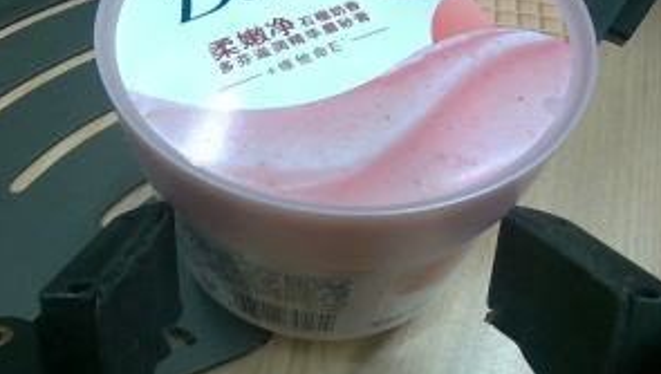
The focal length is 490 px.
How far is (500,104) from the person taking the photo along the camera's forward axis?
78mm

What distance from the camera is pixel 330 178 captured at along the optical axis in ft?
0.228

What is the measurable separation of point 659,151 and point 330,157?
0.566 ft

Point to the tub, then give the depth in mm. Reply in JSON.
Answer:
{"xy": [343, 128], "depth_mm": 74}

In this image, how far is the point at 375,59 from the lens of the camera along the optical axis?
0.264ft

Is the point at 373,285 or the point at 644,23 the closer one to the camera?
the point at 373,285

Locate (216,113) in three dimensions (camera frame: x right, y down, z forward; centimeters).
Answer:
(-1.8, -1.1, 7.4)

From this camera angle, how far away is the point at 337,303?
0.297ft

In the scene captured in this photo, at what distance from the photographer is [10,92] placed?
0.199 m

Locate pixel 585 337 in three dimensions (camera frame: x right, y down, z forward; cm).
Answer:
(3.7, 2.2, 7.2)

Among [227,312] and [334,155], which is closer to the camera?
[334,155]

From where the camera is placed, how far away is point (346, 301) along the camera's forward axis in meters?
0.090

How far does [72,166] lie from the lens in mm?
178

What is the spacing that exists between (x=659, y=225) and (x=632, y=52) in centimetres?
8.7

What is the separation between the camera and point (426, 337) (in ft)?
0.487

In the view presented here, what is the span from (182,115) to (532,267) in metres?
0.062

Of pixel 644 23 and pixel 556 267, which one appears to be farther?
pixel 644 23

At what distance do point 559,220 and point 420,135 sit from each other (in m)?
0.035
